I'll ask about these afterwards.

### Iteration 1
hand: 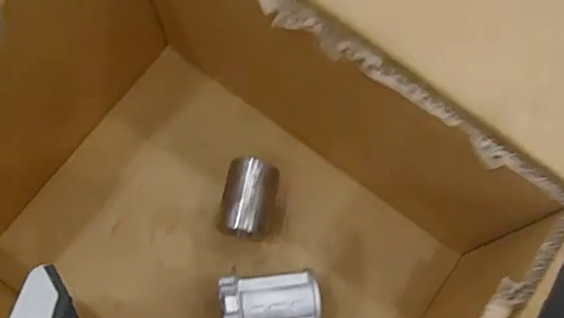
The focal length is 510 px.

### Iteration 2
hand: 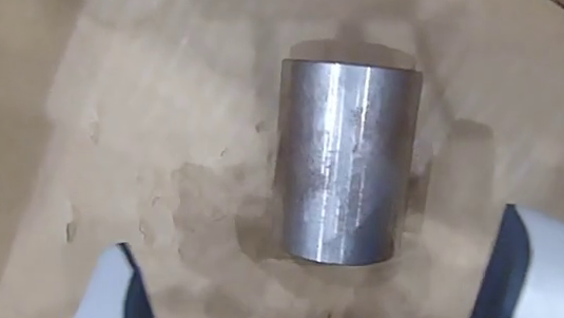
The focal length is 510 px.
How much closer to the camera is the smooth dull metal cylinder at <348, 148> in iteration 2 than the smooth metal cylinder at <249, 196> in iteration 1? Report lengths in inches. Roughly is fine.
9 inches
